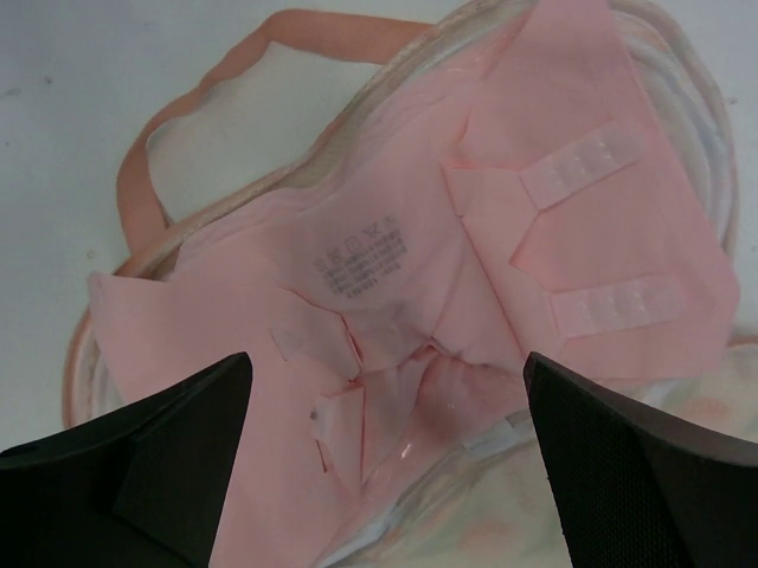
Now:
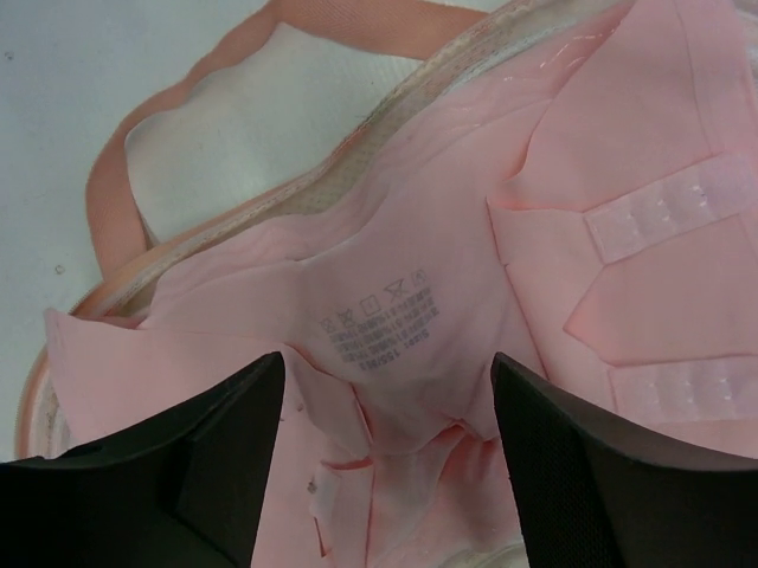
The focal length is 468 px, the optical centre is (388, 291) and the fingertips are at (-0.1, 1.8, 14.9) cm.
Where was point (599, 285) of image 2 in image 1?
[536, 227]
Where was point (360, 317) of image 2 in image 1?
[345, 254]
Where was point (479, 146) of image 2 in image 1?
[431, 120]
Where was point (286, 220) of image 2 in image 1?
[282, 192]
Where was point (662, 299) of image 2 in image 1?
[586, 236]
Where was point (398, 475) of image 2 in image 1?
[383, 388]
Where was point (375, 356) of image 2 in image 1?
[358, 284]
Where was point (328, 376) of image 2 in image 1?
[322, 310]
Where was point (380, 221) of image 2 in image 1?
[356, 176]
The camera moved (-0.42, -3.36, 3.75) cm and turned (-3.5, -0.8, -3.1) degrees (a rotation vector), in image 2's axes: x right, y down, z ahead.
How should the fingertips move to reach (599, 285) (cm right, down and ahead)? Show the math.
Same point in image 1: (536, 227)
Lens distortion: small
With the camera's turn undone = (536, 227) rotated by (3.5, 0.8, 3.1) degrees = (549, 206)
Shift in y = 206 − 285 = -79 px
Pixels from centre = 206 − 291 = -85 px
Depth = (focal length × move down − pixels from centre × move ahead) ÷ shift = (468 × (-3.36) − (-85) × 3.75) ÷ (-79) = (-1572.48 − (-318.75)) ÷ (-79) = -1253.73 ÷ (-79) = 15.9 cm
Right of the camera = (x − centre x) × depth ÷ focal length = (599 − 388) × 15.9 ÷ 468 = 7.2 cm
Down from the camera = (y − centre y) × depth ÷ focal length = (285 − 291) × 15.9 ÷ 468 = -0.2 cm
From the fingertips = (right, down, depth) − fingertips = (7.2, -0.2, 15.9) − (-0.1, 1.8, 14.9) = (7.3, -2.0, 1.0) cm
Is that point where the fingertips would close? no
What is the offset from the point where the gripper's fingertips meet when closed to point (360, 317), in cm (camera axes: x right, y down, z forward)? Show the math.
Same point in image 1: (345, 254)
Lens distortion: small
With the camera's turn undone = (345, 254) rotated by (3.5, 0.8, 3.1) degrees = (354, 223)
Shift in y = 223 − 317 = -94 px
Pixels from centre = 223 − 291 = -68 px
Depth = (focal length × move down − pixels from centre × move ahead) ÷ shift = (468 × (-3.36) − (-68) × 3.75) ÷ (-94) = (-1572.48 − (-255)) ÷ (-94) = -1317.48 ÷ (-94) = 14.0 cm
Right of the camera = (x − centre x) × depth ÷ focal length = (360 − 388) × 14.0 ÷ 468 = -0.8 cm
Down from the camera = (y − centre y) × depth ÷ focal length = (317 − 291) × 14.0 ÷ 468 = 0.8 cm
From the fingertips = (right, down, depth) − fingertips = (-0.8, 0.8, 14.0) − (-0.1, 1.8, 14.9) = (-0.7, -1.0, -0.9) cm
Is that point where the fingertips would close? maybe
